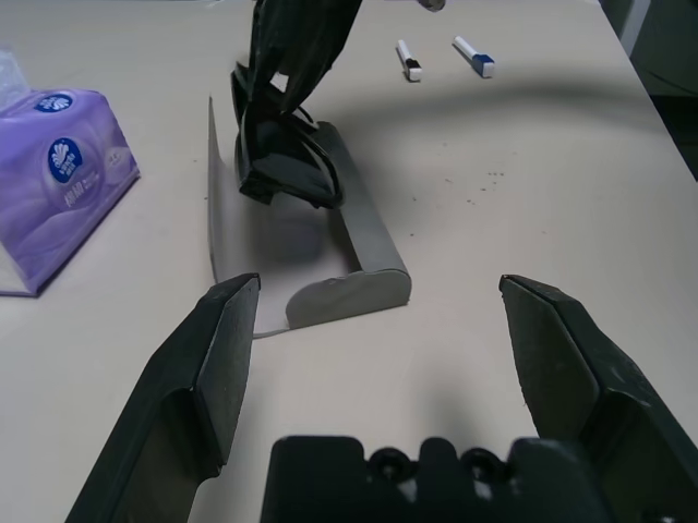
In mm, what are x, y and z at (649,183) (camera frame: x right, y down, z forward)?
(189, -51, 267)

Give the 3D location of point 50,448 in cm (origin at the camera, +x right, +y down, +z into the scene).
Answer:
(-11.4, 7.1, 16.3)

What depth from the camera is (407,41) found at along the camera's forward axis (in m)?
0.513

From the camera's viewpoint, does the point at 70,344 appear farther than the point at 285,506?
Yes

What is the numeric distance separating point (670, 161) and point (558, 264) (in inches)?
5.59

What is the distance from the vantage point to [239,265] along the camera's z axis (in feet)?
0.763

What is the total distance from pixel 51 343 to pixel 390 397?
16.2 cm

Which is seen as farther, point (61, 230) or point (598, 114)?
point (598, 114)

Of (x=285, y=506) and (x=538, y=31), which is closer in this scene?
(x=285, y=506)

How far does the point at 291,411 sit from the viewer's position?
169 millimetres

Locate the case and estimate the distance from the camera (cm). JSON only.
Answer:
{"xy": [328, 295], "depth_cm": 18.9}

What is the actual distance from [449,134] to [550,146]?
0.240 ft

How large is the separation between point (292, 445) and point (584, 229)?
0.228 metres

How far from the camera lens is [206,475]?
8.7cm

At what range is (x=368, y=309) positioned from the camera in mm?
200

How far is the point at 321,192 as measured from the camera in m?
0.188

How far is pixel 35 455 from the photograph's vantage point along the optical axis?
0.530 feet

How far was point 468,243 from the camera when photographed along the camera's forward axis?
0.235 meters
